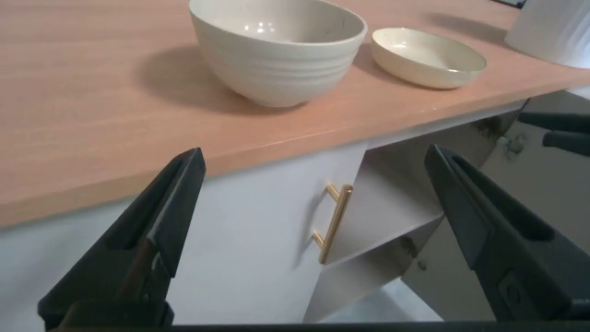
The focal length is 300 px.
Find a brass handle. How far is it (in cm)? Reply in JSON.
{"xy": [341, 196], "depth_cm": 30.8}
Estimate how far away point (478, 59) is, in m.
0.371
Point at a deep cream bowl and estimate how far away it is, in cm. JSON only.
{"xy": [277, 53], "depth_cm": 19.3}
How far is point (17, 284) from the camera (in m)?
0.179
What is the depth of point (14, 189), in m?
0.144
